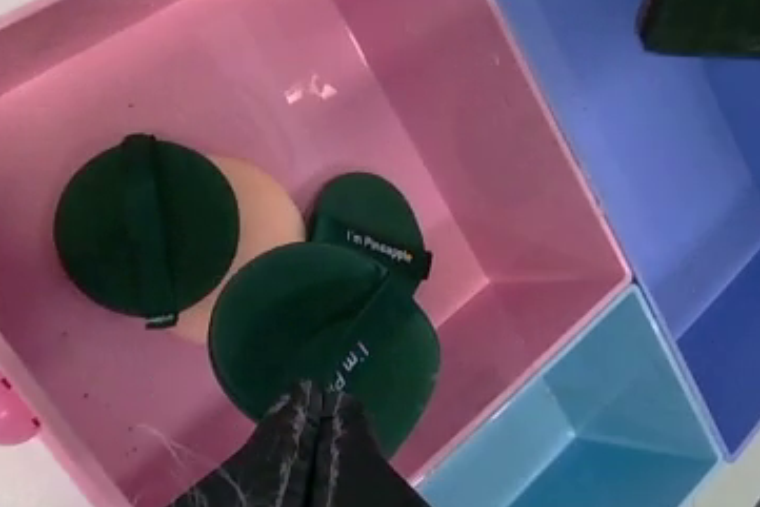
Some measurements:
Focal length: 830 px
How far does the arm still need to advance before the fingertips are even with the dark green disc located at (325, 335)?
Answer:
0.015 m
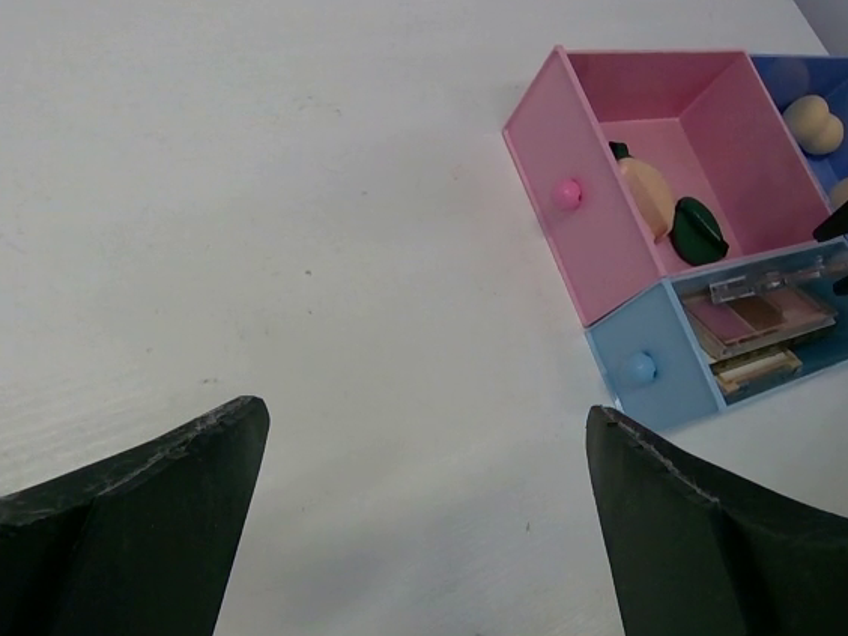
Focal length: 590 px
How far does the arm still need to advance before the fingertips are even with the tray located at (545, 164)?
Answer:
0.243 m
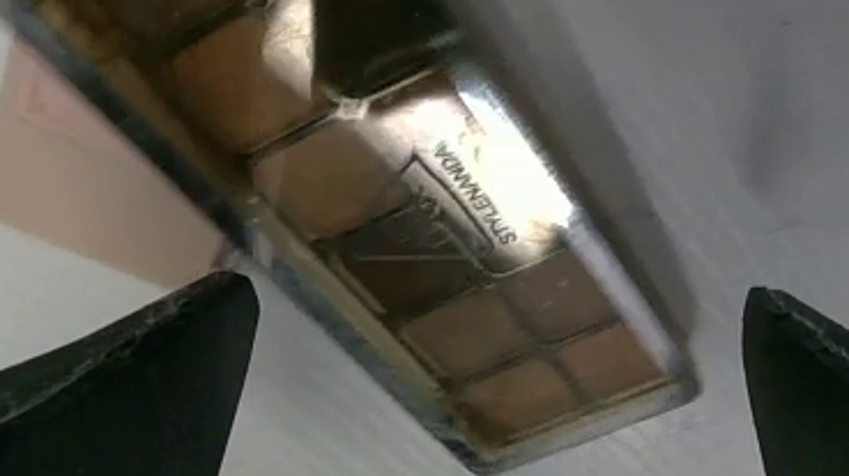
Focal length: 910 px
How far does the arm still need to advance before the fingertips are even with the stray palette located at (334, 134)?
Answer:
0.014 m
